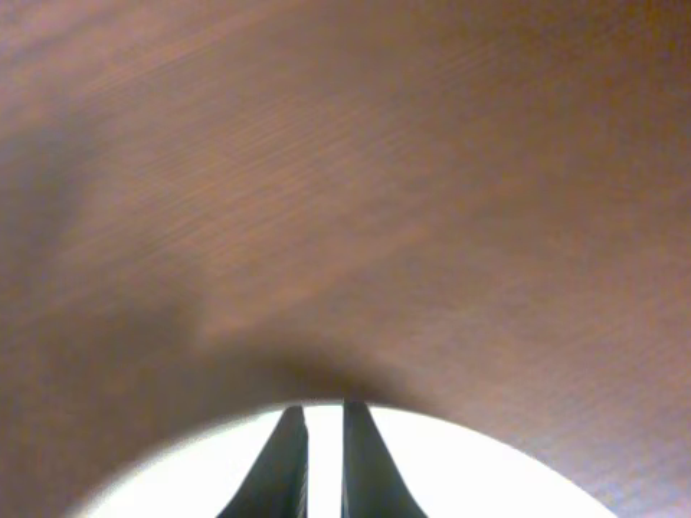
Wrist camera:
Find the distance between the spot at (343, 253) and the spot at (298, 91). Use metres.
0.089
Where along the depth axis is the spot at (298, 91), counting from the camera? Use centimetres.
23.2
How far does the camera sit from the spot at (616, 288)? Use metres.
0.204
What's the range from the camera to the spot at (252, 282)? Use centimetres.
20.0
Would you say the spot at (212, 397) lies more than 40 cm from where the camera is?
no
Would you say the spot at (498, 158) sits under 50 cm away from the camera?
yes
